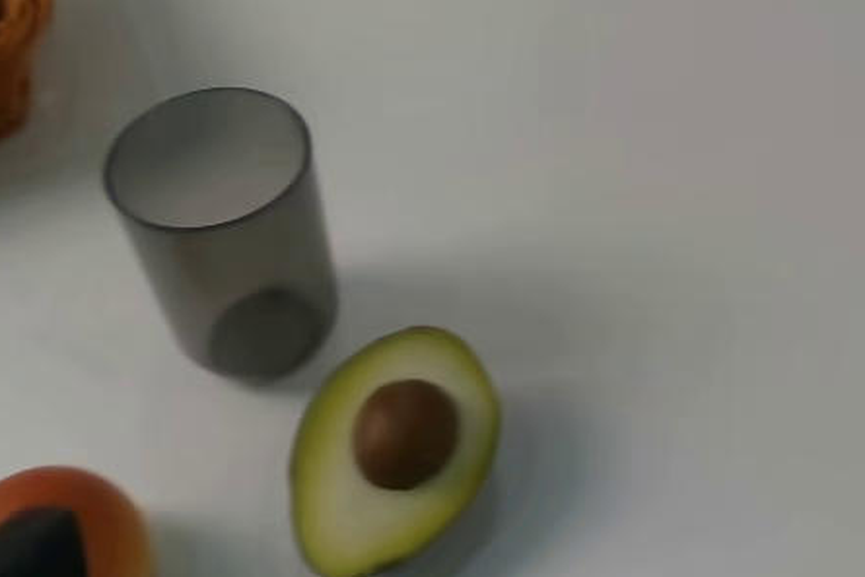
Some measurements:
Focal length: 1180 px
Query: Do I correct left or right to get aligned with the grey cup @ <220, 230>? Format: JSON
Result: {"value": "left"}
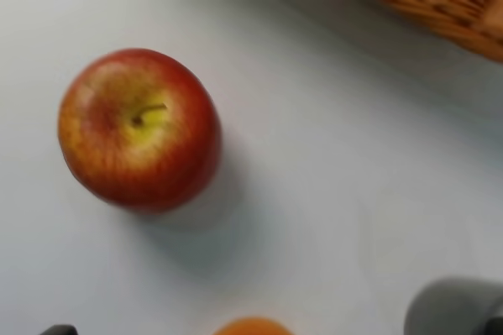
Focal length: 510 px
Query: Do I correct left or right to get aligned with the basket @ <470, 20>? Format: JSON
Result: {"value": "right"}
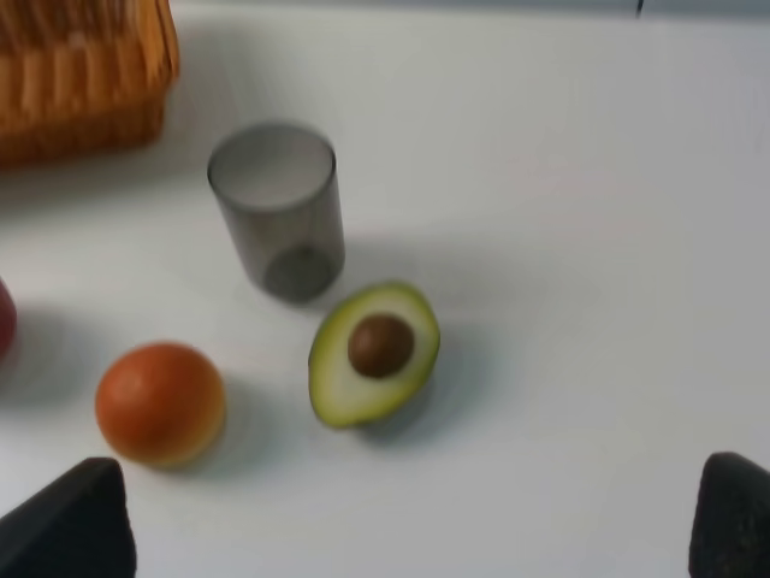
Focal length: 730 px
Query: Do I correct left or right to get aligned with the apple @ <6, 318>? Format: JSON
Result: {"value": "left"}
